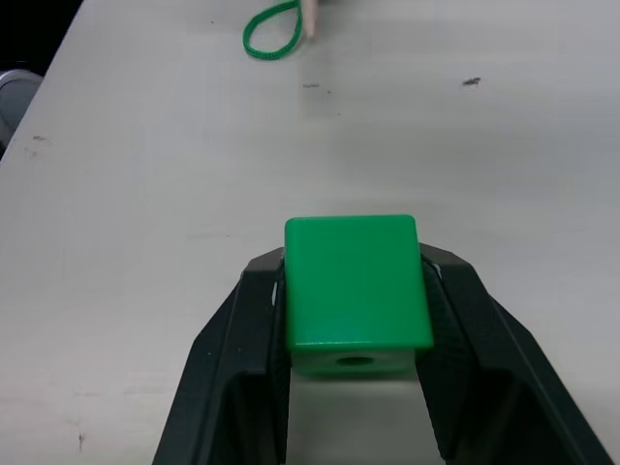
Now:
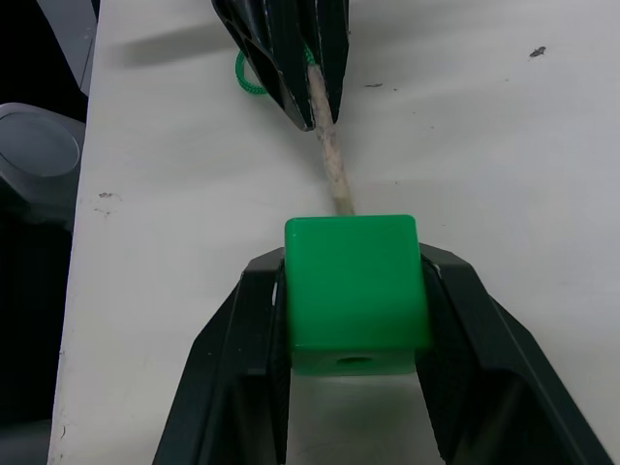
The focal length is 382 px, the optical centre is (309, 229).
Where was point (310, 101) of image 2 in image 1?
moved
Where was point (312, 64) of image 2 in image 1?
moved
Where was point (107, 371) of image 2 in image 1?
out of view
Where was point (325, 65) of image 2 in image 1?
moved
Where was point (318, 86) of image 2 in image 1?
moved
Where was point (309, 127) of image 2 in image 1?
moved
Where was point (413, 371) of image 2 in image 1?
on the gripper
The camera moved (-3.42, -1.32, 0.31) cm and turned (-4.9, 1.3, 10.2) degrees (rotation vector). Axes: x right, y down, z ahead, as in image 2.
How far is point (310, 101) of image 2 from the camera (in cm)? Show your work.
In image 1: it moved, so can't triangulate
Depth by eye ≈ 9.8 cm
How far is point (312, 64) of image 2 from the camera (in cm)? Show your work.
In image 1: it moved, so can't triangulate
Depth by eye ≈ 9.5 cm
